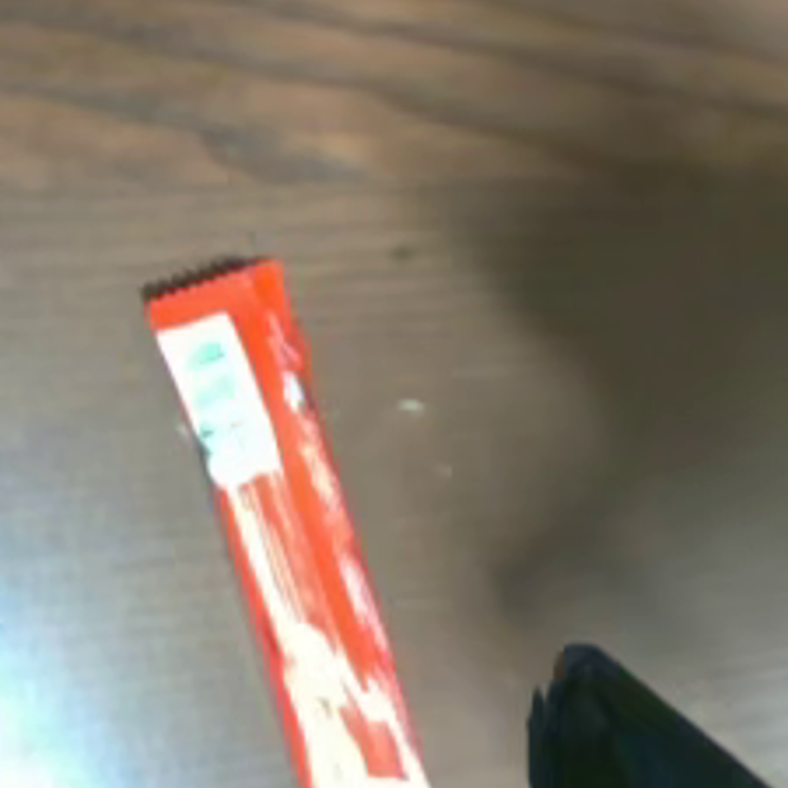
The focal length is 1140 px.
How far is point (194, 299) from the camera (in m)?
0.246
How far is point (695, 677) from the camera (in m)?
0.304
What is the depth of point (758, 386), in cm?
30.7
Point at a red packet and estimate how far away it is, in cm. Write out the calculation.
Location: (222, 323)
Edges: (255, 614), (366, 582)
Apparent span = sqrt((366 - 255)**2 + (614 - 582)**2) = 116 px
Real span ~ 2.7 cm
Distance from the camera = focal length * real span / apparent span = 1140 * 2.7 / 116 = 26.5 cm
